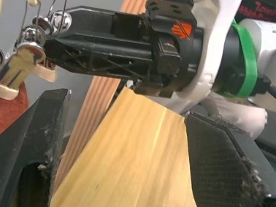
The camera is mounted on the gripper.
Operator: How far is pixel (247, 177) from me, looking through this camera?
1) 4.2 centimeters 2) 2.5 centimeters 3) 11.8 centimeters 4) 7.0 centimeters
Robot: 4) 7.0 centimeters
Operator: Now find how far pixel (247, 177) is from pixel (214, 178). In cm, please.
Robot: 1.4 centimeters
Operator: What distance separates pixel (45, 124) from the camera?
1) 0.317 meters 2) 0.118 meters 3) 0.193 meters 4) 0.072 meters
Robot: 4) 0.072 meters
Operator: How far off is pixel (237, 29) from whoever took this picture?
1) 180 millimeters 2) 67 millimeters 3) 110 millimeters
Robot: 1) 180 millimeters
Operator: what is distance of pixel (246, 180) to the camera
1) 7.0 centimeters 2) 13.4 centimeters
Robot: 1) 7.0 centimeters
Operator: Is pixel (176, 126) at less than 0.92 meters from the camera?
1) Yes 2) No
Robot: 1) Yes
